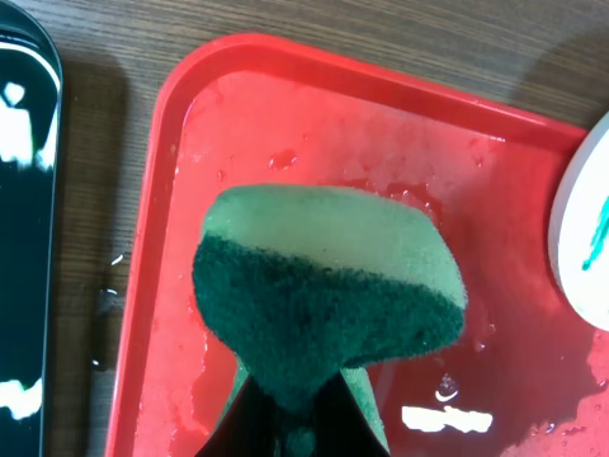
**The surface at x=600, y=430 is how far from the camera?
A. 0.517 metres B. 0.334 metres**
B. 0.334 metres

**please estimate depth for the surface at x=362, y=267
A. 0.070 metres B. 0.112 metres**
A. 0.070 metres

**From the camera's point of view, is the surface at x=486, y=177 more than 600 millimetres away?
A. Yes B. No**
B. No

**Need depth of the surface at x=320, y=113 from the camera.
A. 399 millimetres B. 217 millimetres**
B. 217 millimetres

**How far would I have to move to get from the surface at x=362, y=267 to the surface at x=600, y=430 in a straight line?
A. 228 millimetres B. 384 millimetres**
B. 384 millimetres

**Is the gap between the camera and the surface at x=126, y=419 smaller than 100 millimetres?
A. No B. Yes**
A. No

